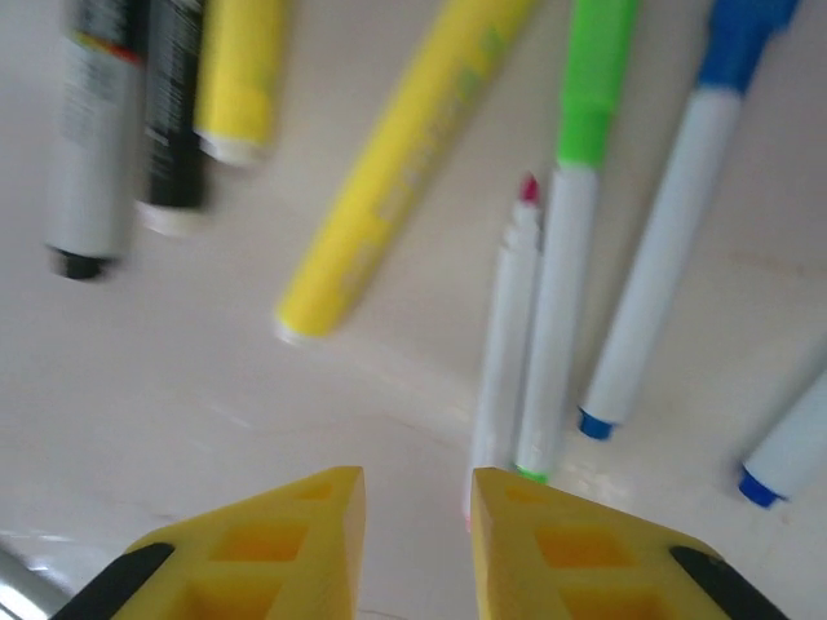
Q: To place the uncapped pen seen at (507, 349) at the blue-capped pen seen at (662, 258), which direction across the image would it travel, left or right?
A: right
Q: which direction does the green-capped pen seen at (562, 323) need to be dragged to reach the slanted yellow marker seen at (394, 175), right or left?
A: left
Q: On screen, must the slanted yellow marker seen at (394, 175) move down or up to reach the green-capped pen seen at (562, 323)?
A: down
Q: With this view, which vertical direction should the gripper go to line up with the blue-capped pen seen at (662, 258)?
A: up
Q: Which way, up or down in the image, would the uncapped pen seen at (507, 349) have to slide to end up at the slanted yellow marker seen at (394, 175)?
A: up
